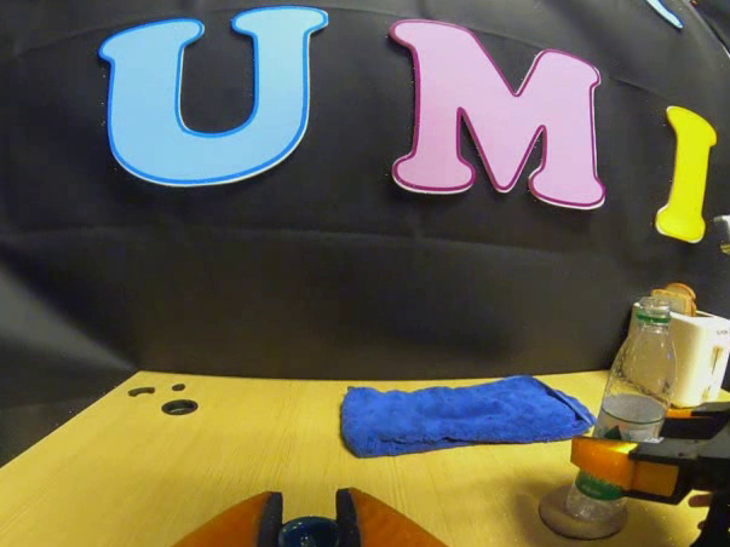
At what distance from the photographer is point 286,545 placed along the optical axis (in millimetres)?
96

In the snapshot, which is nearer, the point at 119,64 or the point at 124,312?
the point at 119,64

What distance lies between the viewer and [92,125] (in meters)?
0.432

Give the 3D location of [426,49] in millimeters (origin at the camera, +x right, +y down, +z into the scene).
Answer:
(102, -362, 461)

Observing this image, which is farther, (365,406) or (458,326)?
(458,326)

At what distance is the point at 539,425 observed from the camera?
17.11 inches

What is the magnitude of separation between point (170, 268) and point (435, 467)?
0.475 metres

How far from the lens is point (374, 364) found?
612mm

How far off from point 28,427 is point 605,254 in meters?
1.105

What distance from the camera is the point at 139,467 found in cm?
32.6

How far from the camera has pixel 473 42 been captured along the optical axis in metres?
0.462

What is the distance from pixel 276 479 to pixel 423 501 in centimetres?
15.7

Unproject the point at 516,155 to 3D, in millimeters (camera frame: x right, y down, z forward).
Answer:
(224, -197, 513)

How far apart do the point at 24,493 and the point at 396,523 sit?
1.300ft

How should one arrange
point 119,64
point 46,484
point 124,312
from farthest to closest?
point 124,312 > point 119,64 > point 46,484

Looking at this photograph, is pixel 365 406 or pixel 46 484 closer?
pixel 46 484

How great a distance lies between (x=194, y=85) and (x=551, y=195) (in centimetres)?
53.9

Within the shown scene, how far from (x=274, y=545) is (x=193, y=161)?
0.506 m

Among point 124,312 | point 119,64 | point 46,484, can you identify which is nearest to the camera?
point 46,484

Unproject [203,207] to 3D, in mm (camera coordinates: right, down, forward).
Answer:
(-219, -109, 499)

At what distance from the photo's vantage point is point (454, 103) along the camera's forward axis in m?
0.485

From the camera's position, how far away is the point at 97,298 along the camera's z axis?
20.45 inches

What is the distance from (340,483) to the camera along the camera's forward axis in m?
0.347
